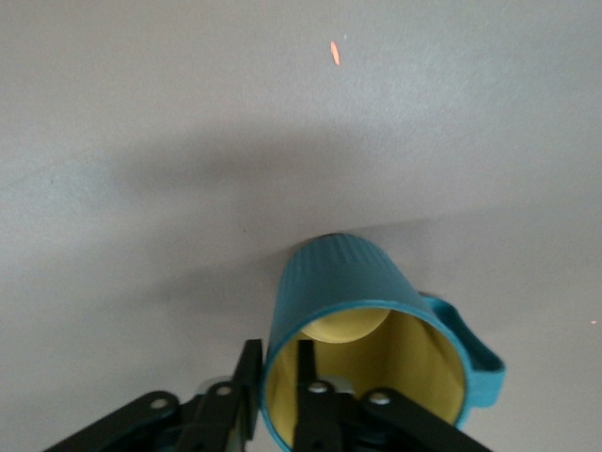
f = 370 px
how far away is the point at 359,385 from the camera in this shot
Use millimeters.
202 mm.
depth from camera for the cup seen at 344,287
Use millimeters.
145 mm.
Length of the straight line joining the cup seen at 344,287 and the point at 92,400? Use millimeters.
218 mm.
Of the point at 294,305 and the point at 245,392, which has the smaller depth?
The point at 245,392.
